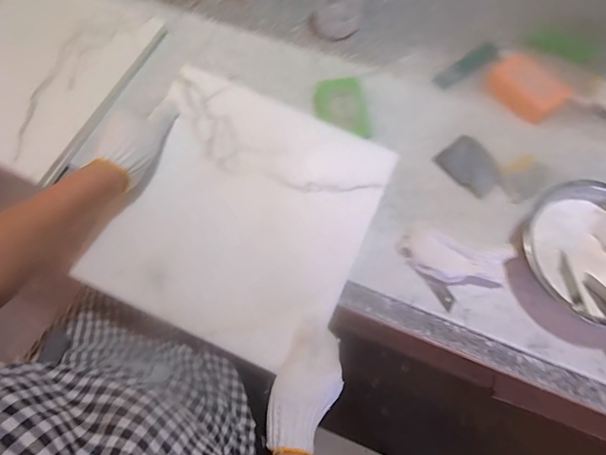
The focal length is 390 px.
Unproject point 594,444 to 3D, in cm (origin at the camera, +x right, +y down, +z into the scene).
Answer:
(69.0, 51.7, 99.1)

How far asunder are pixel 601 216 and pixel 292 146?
14.50 inches

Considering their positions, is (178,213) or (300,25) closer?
(178,213)

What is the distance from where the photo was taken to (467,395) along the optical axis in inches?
43.19

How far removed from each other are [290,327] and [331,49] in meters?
0.421

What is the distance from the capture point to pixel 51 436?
19.8cm

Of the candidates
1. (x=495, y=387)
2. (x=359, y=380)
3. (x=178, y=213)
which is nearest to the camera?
(x=178, y=213)

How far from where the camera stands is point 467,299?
18.59 inches

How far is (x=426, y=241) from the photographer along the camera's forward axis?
470 mm

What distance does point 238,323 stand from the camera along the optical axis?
455 millimetres

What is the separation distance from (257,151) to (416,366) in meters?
0.914

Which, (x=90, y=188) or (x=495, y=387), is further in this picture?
(x=495, y=387)

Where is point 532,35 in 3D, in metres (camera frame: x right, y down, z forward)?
(0.343, -0.288, 0.617)

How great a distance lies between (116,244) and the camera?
446mm

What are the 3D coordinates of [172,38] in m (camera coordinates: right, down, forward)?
(-0.197, -0.283, 0.571)

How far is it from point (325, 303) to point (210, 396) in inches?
6.46

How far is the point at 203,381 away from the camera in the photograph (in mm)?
438

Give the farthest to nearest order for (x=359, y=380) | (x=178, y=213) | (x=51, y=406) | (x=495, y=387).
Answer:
(x=359, y=380)
(x=495, y=387)
(x=178, y=213)
(x=51, y=406)

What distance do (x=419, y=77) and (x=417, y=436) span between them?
3.222ft

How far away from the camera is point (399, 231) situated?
0.499m

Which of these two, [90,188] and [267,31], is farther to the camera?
[267,31]

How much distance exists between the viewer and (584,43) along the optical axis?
615 mm

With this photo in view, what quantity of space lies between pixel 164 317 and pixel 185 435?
0.706 feet
